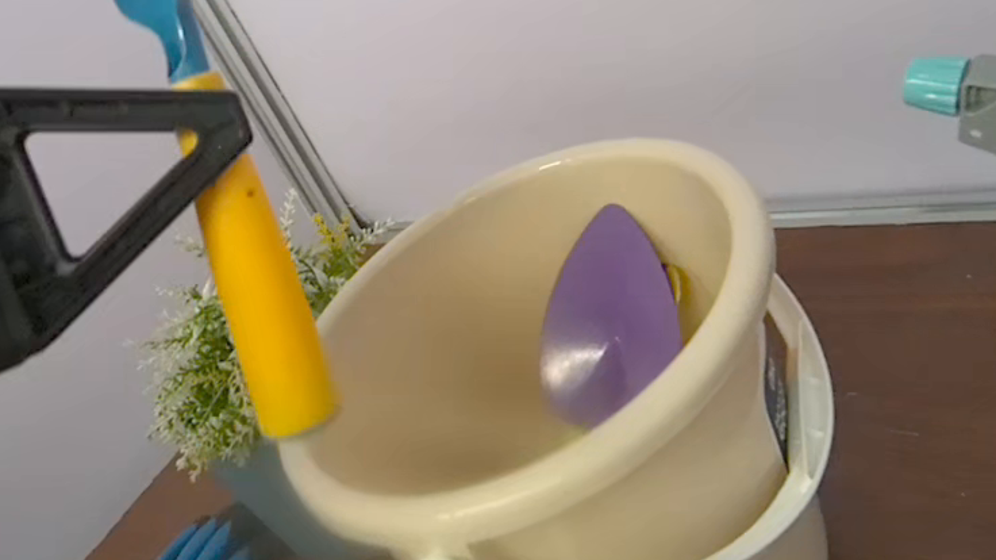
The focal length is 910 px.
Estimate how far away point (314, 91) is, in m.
0.888
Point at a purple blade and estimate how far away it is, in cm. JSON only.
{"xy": [615, 323], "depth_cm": 41.0}
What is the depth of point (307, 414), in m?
0.287
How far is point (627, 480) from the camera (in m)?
0.291
